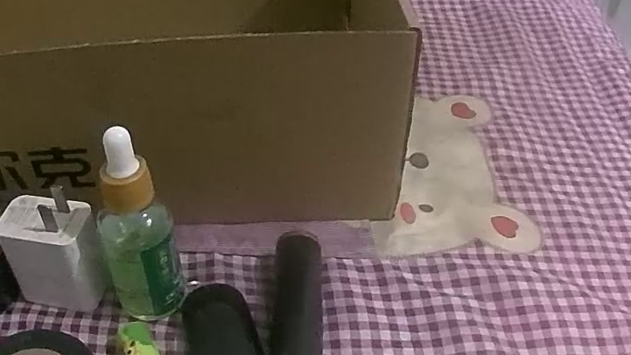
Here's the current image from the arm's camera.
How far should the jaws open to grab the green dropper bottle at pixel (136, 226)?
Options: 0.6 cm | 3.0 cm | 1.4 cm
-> 3.0 cm
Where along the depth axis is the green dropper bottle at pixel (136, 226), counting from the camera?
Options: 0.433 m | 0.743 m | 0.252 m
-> 0.252 m
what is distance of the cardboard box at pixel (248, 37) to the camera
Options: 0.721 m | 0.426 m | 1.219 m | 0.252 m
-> 0.252 m
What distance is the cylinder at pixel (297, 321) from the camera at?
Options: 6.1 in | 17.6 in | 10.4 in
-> 10.4 in
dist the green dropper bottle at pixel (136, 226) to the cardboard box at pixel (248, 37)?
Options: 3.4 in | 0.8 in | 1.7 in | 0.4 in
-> 3.4 in
